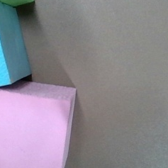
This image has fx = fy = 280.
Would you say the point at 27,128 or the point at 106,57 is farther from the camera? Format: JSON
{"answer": "point at 106,57"}
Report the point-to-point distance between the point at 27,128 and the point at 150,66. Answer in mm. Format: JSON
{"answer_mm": 115}
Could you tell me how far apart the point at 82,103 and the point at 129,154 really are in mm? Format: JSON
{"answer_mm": 62}
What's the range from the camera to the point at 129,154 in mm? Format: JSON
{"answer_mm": 252}
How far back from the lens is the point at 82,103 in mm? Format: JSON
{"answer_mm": 245}
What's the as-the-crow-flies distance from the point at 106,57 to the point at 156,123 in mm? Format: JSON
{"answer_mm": 71}
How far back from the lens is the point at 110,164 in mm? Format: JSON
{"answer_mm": 253}
